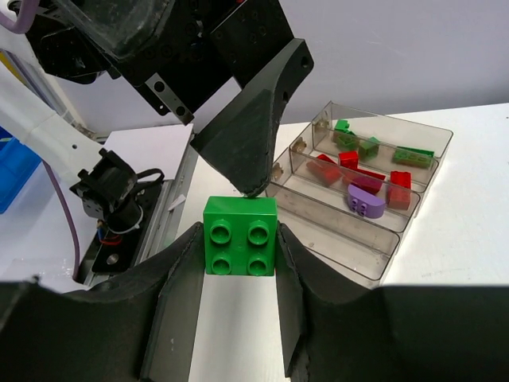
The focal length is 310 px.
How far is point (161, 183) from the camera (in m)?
0.629
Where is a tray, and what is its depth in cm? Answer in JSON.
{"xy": [414, 135], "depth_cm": 55.1}
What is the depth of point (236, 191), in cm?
59.0
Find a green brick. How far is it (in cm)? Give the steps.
Location: (240, 227)
Edge pixels: (238, 274), (240, 197)
Size in the image = √((240 − 238)² + (274 − 197)²) = 77 px
True size ≈ 3.4 cm
Distance = focal length × true size ÷ size in the image = 310 × 3.4 ÷ 77 = 13.7 cm
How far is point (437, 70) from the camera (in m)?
0.627
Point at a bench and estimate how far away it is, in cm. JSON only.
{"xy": [470, 239], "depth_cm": 44.4}
